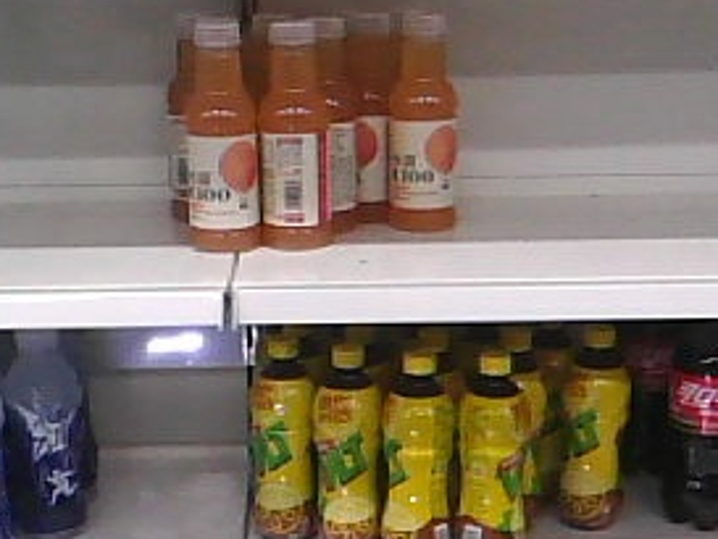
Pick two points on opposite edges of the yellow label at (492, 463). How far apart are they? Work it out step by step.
Physical span ≈ 12.0 cm
Edge pixels: (489, 523), (496, 397)
Apparent span = √((496 − 489)² + (523 − 397)²) = 126 px
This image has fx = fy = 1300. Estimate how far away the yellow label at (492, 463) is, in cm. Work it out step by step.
Depth = focal length × physical span / apparent span = 1300 × 12.0 / 126 = 123.8 cm
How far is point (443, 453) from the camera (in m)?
1.187
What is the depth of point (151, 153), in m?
1.365
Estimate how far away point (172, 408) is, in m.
1.476
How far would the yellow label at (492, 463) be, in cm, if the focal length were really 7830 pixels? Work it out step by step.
Depth = focal length × physical span / apparent span = 7830 × 12.0 / 126 = 745.7 cm
